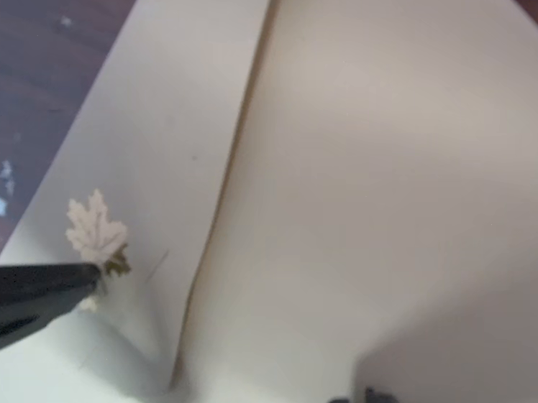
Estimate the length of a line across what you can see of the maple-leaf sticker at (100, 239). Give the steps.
Actual size ~ 2.3 cm
Opposite edges: (71, 199), (125, 272)
Apparent size = sqrt((125 - 71)**2 + (272 - 199)**2) = 91 px
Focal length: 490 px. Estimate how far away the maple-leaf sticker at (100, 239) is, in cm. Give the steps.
Depth = focal length * actual size / apparent size = 490 * 2.3 / 91 = 12.4 cm
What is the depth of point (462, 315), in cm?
9.4
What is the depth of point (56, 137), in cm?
12.7
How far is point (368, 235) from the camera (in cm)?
9.8
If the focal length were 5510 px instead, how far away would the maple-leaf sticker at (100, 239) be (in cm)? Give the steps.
Depth = focal length * actual size / apparent size = 5510 * 2.3 / 91 = 139.3 cm
